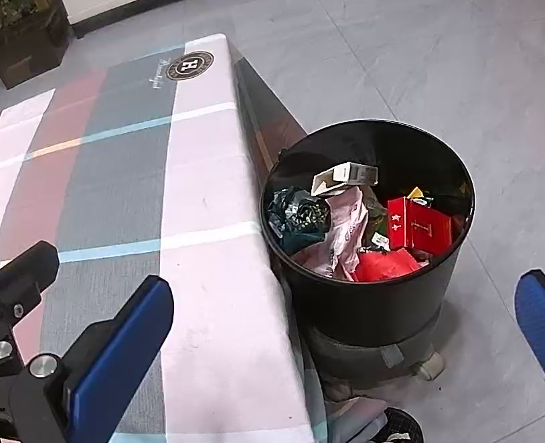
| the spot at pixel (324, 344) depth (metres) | 0.497 |
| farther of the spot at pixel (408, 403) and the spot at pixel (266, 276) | spot at pixel (408, 403) |
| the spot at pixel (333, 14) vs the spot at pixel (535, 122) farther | spot at pixel (333, 14) |
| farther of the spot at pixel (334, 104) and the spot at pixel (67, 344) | spot at pixel (334, 104) |
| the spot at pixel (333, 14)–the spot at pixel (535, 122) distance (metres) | 0.908 |
